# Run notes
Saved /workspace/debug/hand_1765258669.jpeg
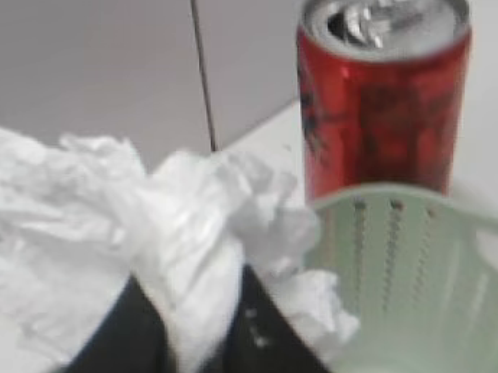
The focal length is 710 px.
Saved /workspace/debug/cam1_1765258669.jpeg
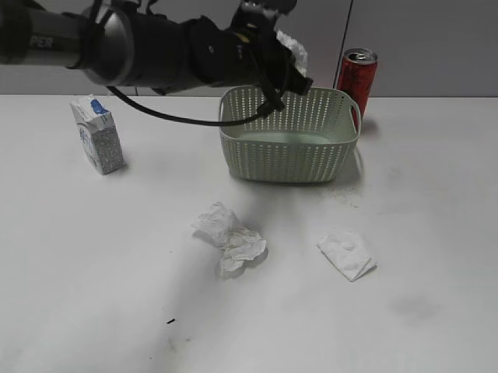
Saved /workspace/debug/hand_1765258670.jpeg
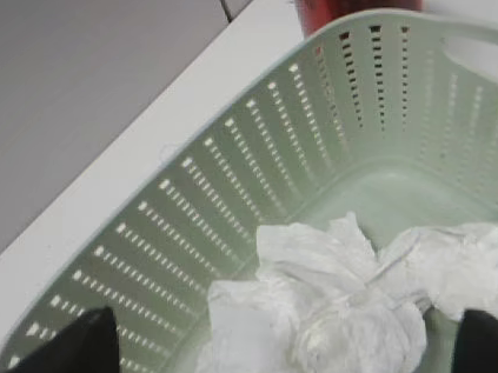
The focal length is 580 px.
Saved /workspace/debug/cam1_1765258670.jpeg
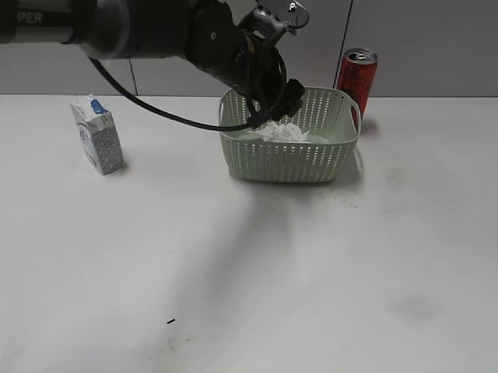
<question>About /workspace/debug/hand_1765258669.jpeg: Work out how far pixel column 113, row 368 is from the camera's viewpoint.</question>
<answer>Around 8.5 cm</answer>
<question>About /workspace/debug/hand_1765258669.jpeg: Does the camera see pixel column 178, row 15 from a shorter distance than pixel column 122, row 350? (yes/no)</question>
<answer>No</answer>
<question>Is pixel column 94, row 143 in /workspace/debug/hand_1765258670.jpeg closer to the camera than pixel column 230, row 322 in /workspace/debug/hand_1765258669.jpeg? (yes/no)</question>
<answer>No</answer>
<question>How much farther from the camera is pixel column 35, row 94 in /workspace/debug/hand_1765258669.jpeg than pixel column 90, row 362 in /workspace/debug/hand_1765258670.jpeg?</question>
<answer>26.1 cm</answer>
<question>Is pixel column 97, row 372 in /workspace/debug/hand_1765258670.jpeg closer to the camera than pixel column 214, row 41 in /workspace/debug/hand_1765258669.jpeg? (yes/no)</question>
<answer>Yes</answer>
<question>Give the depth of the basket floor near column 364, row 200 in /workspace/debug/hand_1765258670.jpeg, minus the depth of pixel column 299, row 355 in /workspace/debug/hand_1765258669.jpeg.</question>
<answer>28.2 cm</answer>
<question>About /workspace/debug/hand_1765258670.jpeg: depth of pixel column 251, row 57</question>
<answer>Around 50.1 cm</answer>
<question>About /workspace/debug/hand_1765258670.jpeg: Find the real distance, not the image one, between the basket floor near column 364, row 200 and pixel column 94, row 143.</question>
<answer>Around 24.9 cm</answer>
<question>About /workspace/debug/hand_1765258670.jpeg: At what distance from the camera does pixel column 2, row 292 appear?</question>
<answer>Around 44.9 cm</answer>
